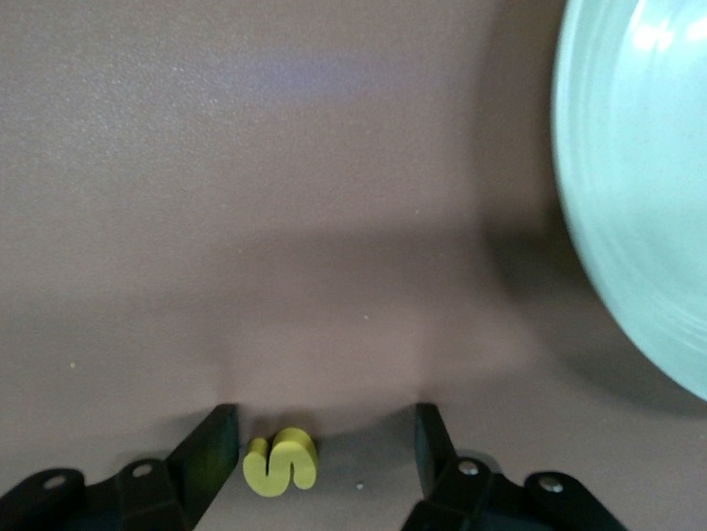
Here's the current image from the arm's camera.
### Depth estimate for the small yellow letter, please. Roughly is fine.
14 centimeters

